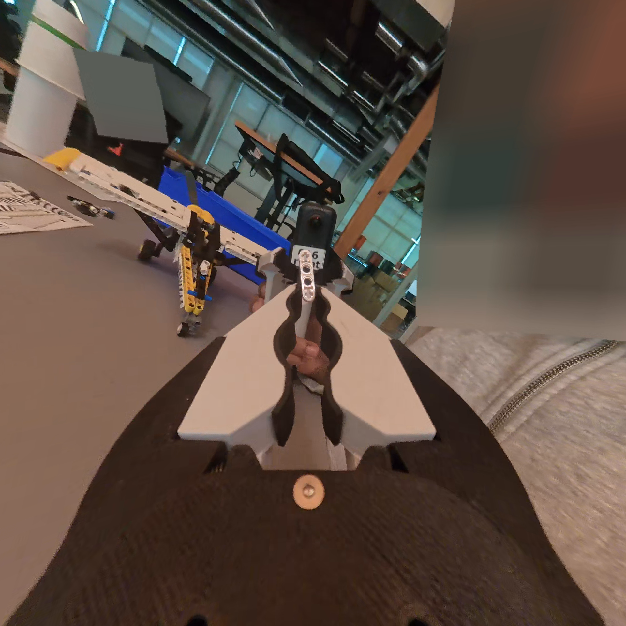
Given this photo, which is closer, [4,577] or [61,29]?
[4,577]

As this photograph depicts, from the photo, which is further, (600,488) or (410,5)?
(410,5)

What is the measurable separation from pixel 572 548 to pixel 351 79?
17.228 ft

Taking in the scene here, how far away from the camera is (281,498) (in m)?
0.05

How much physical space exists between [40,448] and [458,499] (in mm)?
189

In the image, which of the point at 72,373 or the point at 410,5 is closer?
the point at 72,373

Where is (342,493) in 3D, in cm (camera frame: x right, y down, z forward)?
(0.6, 3.4, 5.0)

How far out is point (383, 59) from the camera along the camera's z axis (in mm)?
3349

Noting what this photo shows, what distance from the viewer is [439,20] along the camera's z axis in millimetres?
1968

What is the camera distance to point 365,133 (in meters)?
4.79

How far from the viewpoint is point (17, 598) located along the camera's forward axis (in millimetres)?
94

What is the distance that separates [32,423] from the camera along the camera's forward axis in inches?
5.51

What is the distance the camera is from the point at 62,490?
0.12m

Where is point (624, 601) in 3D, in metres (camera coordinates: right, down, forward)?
(0.123, 0.114, 0.104)

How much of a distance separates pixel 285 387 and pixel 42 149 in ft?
2.36

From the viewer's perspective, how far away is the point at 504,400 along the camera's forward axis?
0.578ft

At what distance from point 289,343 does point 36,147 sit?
697 millimetres

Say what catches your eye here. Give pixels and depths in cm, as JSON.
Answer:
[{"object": "blue bin", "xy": [237, 216], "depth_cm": 51.6}]
